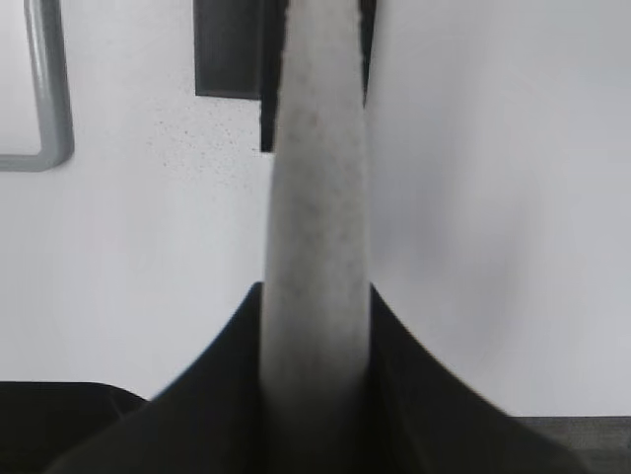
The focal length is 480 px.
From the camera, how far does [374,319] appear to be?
99 millimetres

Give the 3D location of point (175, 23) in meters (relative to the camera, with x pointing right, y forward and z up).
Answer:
(-0.060, 0.207, 0.083)

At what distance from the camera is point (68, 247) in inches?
9.39

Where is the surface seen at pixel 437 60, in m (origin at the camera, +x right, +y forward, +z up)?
(0.055, 0.223, 0.073)

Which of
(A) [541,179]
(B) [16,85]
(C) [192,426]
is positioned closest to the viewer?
(C) [192,426]

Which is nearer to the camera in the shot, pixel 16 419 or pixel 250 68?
pixel 250 68

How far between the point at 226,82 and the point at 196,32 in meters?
0.023

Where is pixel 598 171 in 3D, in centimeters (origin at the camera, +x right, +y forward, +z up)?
(14.6, 25.2, 2.5)

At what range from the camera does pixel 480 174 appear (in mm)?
247

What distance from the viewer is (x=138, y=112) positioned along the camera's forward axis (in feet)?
0.718

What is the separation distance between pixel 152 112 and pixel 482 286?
19.5cm

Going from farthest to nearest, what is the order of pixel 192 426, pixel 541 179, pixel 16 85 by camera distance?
pixel 541 179, pixel 16 85, pixel 192 426

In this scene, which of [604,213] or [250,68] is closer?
[250,68]

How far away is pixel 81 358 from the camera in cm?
26.2

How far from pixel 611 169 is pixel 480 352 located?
0.406ft

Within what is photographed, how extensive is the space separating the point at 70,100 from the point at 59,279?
3.56 inches

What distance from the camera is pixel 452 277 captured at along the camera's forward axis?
0.879 ft

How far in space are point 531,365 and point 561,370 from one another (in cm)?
2.1

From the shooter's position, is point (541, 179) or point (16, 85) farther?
point (541, 179)

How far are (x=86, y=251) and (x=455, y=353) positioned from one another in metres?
0.211

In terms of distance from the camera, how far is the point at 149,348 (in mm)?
264

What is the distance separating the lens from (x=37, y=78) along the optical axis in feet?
0.669

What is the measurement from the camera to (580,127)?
0.796 ft
